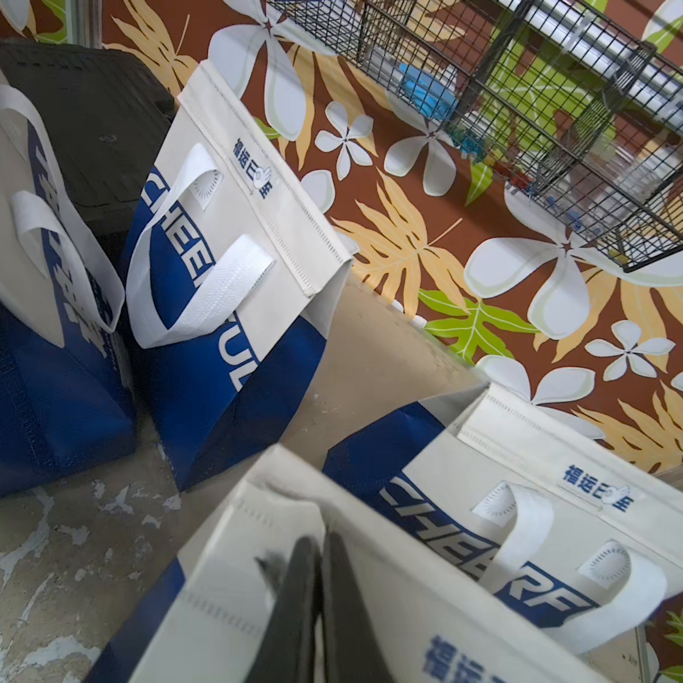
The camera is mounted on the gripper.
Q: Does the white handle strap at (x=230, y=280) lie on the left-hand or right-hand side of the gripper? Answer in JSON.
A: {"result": "left"}
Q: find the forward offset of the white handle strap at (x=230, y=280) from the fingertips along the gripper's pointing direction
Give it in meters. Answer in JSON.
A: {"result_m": 0.161}
